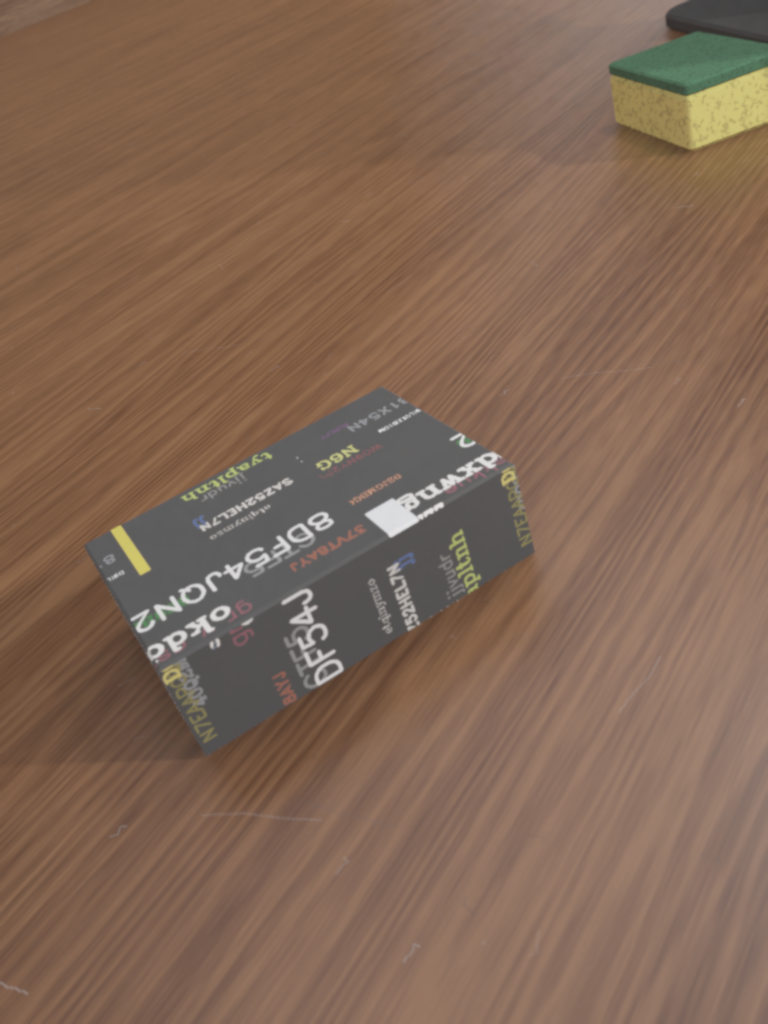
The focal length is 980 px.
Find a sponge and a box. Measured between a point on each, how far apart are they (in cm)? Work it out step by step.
Sponge: at (693, 89), depth ≈ 47.3 cm
Box: at (310, 558), depth ≈ 24.5 cm
Gap in the image plane ≈ 27.4 cm
Depth gap = 47.3 - 24.5 = 22.8 cm
Straight-line distance = √(gap in the image plane² + depth gap²) = √(27.4² + 22.8²) = 35.6 cm
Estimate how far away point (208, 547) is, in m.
0.262
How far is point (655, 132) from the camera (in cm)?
51.7
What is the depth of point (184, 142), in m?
0.845
